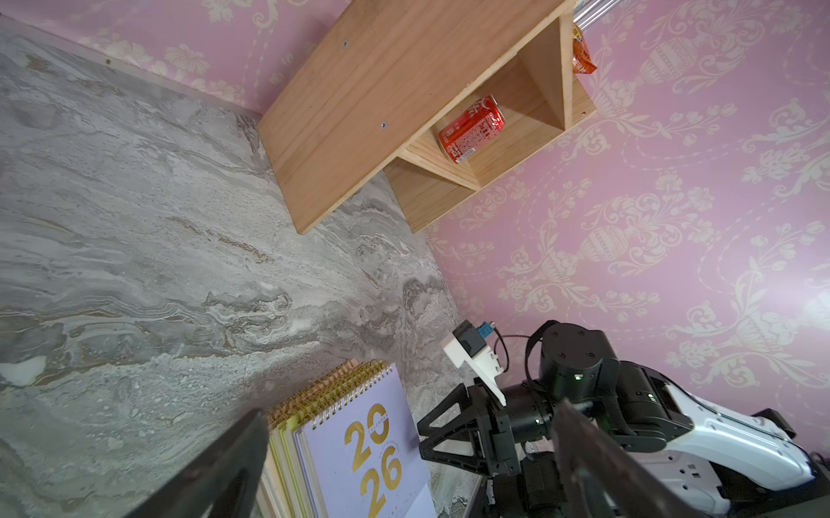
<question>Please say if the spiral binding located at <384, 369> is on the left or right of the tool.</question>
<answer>Left</answer>
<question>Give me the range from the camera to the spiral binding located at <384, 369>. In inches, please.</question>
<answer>13.9 inches</answer>
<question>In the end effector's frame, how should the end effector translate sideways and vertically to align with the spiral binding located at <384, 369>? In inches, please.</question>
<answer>Left by 1.3 inches; down by 7.4 inches</answer>
